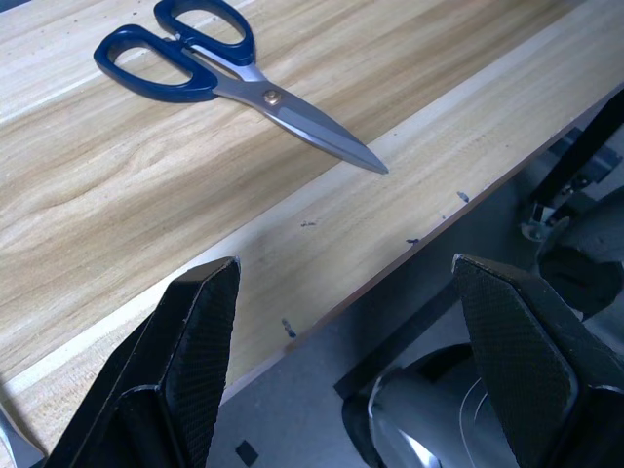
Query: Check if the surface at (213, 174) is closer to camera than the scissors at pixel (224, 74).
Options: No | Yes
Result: Yes
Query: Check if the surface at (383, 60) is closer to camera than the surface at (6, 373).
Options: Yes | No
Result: No
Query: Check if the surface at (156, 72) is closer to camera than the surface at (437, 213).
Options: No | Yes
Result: No
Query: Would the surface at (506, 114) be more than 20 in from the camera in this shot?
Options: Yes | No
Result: No
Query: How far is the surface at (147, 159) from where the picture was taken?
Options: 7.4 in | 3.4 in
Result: 7.4 in
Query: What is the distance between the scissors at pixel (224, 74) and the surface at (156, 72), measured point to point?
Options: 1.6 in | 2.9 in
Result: 1.6 in
